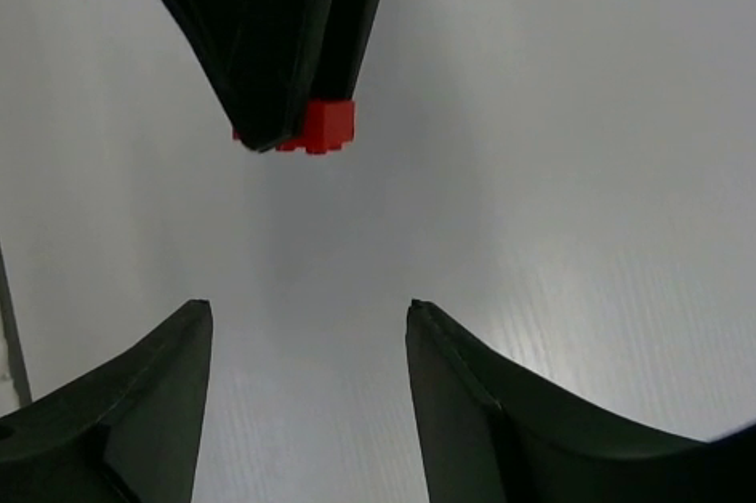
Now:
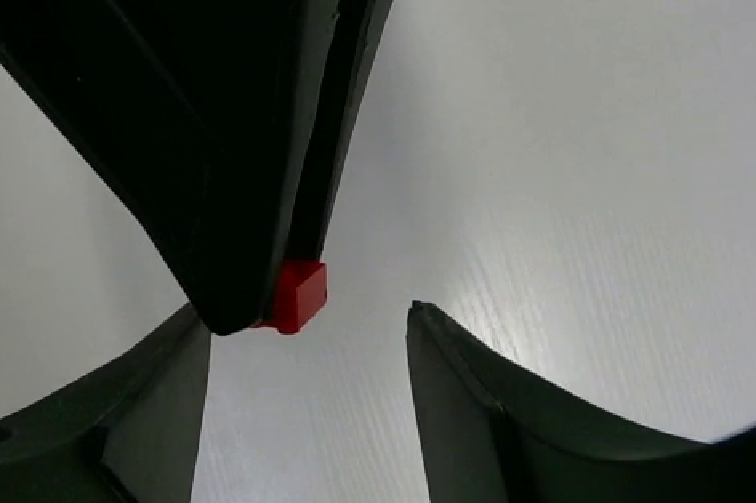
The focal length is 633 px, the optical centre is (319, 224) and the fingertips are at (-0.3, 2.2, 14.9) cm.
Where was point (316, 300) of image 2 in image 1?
[344, 132]
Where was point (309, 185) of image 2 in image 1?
[339, 29]
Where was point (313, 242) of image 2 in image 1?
[342, 85]
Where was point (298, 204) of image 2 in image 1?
[329, 35]
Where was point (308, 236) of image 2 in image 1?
[337, 79]
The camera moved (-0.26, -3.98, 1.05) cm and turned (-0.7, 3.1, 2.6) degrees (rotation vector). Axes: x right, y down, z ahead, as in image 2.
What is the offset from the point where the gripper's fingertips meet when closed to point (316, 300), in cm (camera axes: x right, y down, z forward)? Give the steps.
Same point in image 1: (344, 132)
Lens distortion: small
Corrected for the turn = (344, 132) rotated by (0.7, -3.1, -2.6) degrees = (305, 124)
Parallax in y = 124 - 300 = -176 px
Pixels from centre = 124 - 224 = -100 px
Depth = (focal length * move down - pixels from centre * move ahead) / parallax = (633 * (-3.98) - (-100) * 1.05) / (-176) = (-2519.34 - (-105)) / (-176) = -2414.34 / (-176) = 13.7 cm
Right of the camera = (x - centre x) * depth / focal length = (316 - 319) * 13.7 / 633 = -0.1 cm
Down from the camera = (y - centre y) * depth / focal length = (300 - 224) * 13.7 / 633 = 1.6 cm
From the fingertips = (right, down, depth) - fingertips = (-0.1, 1.6, 13.7) - (-0.3, 2.2, 14.9) = (0.2, -0.6, -1.2) cm
Between the fingers? maybe
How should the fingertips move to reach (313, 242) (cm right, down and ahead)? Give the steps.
Same point in image 1: (342, 85)
Lens distortion: small
Corrected for the turn = (342, 85) rotated by (0.7, -3.1, -2.6) degrees = (301, 77)
Parallax in y = 77 - 242 = -165 px
Pixels from centre = 77 - 224 = -147 px
Depth = (focal length * move down - pixels from centre * move ahead) / parallax = (633 * (-3.98) - (-147) * 1.05) / (-165) = (-2519.34 - (-154.35)) / (-165) = -2364.99 / (-165) = 14.3 cm
Right of the camera = (x - centre x) * depth / focal length = (313 - 319) * 14.3 / 633 = -0.1 cm
Down from the camera = (y - centre y) * depth / focal length = (242 - 224) * 14.3 / 633 = 0.4 cm
From the fingertips = (right, down, depth) - fingertips = (-0.1, 0.4, 14.3) - (-0.3, 2.2, 14.9) = (0.2, -1.8, -0.6) cm
Between the fingers? maybe
